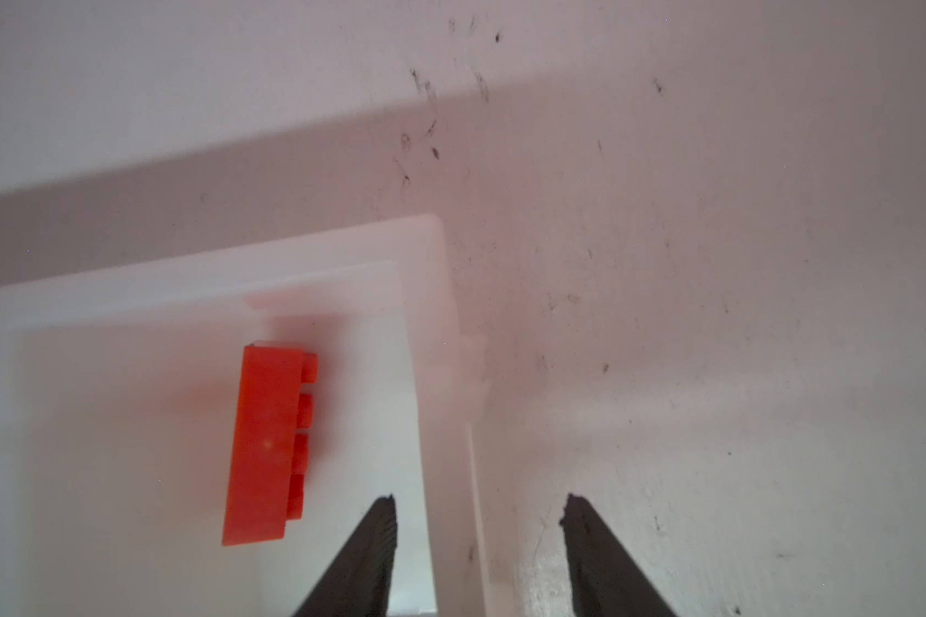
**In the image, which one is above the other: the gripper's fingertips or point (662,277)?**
Point (662,277).

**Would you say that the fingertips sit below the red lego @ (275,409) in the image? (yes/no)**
Yes.

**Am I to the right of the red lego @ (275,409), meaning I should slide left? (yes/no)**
Yes.

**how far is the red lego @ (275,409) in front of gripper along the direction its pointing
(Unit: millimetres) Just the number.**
43

